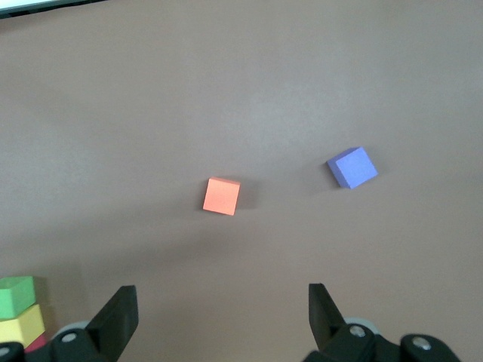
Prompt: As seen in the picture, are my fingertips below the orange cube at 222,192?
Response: Yes.

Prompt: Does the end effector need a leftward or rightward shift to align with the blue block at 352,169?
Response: Looks like right.

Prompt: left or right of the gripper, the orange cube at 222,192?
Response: Left for the orange cube at 222,192.

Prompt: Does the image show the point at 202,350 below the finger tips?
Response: Yes.

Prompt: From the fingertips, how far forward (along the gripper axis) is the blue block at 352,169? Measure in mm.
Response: The blue block at 352,169: 388 mm.

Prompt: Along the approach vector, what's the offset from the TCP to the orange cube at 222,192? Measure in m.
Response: 0.386 m forward.

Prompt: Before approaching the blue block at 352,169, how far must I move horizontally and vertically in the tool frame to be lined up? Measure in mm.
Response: It's 219 mm right and 39 mm up in the gripper's frame.

